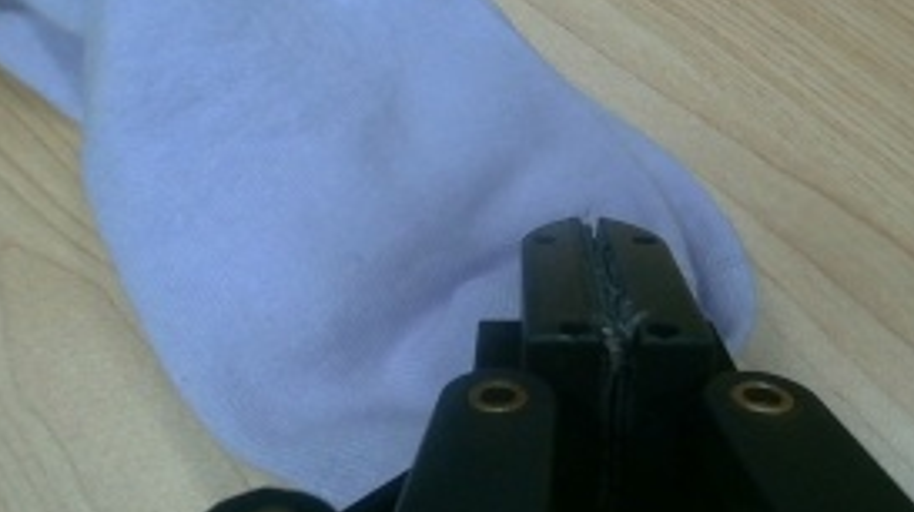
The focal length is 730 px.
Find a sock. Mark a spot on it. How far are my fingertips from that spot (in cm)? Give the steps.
Where the fingertips would meet: pixel (572, 292), depth ≈ 11.2 cm
Sock: pixel (339, 138), depth ≈ 10.3 cm
Forward = object depth - fingertip depth = 10.3 - 11.2 = -0.9 cm
Right of the fingertips ≈ -3.4 cm
Down from the fingertips ≈ -2.2 cm
Total distance = √(forward² + right² + down²) = √((-0.9)² + (-3.4)² + (-2.2)²) = 4.1 cm
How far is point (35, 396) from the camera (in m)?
0.131
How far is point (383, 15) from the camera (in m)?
0.118
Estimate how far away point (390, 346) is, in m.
0.096
